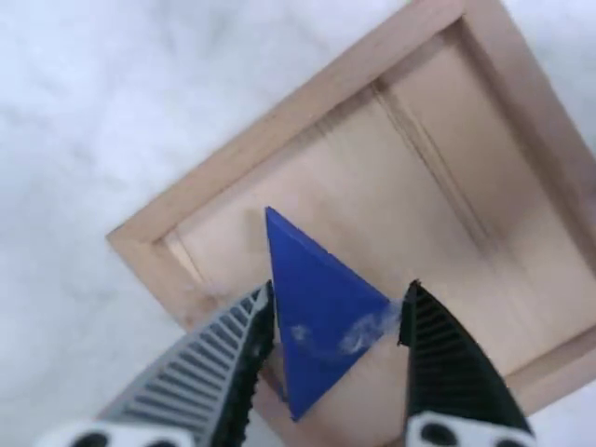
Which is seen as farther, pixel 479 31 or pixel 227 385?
pixel 479 31

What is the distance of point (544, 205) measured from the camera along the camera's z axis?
128 millimetres

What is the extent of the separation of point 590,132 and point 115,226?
145mm

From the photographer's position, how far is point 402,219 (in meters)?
0.13

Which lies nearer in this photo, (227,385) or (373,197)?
(227,385)

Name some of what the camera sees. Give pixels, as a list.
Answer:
- blue triangle [321,318]

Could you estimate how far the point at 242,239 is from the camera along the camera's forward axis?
5.27 inches

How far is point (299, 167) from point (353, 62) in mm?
33

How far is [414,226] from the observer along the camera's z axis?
13.1 centimetres

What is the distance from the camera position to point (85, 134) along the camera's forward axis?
128mm

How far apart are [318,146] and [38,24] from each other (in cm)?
8.8

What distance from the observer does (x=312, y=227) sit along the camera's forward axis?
13.2cm

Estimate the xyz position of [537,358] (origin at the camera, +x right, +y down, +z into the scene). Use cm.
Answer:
(7.9, 4.4, 13.9)

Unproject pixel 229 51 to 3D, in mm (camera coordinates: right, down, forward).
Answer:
(-19, -49, 120)

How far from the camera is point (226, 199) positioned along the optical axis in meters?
0.13

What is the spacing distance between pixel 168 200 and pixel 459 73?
0.09 metres

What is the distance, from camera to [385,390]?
14.3cm

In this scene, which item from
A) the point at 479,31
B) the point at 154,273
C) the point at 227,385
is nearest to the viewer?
the point at 227,385
